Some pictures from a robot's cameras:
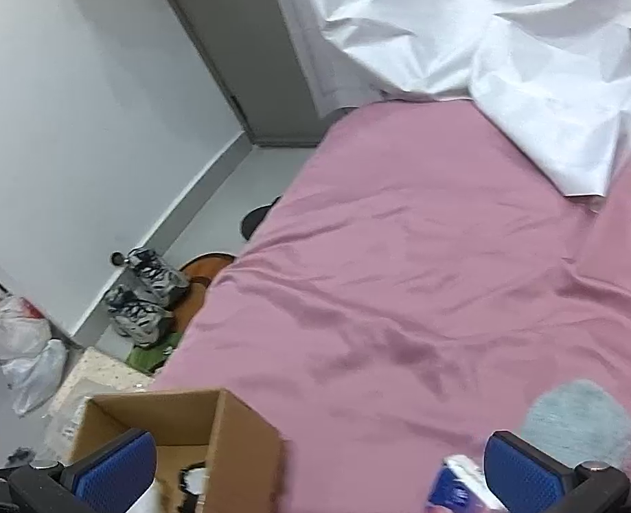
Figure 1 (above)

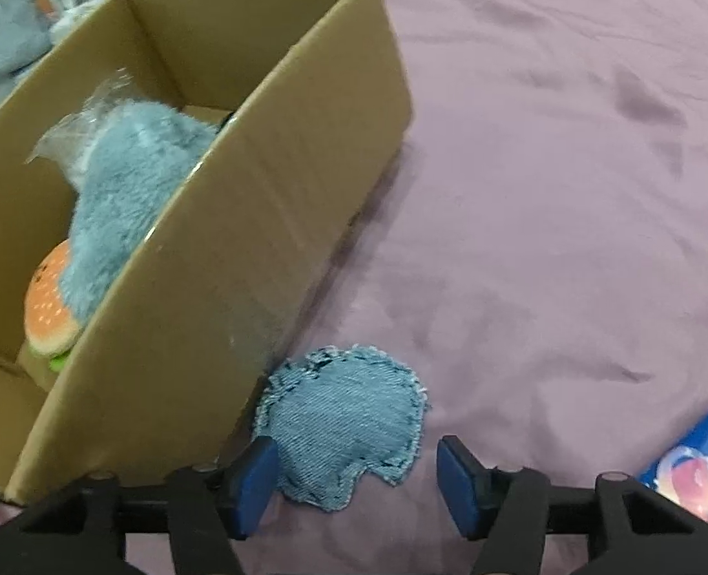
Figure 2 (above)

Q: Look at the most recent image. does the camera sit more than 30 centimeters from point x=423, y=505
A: No
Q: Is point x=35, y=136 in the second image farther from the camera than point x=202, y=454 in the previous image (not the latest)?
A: No
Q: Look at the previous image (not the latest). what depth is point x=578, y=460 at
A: Around 22.3 centimeters
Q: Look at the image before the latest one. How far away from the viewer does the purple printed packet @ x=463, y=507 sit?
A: Around 25.8 centimeters
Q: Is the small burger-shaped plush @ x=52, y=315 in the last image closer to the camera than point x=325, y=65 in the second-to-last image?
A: Yes
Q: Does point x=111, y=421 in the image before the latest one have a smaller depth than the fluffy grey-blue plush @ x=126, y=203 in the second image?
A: No
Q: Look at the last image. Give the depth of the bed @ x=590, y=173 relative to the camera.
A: Around 19.2 centimeters
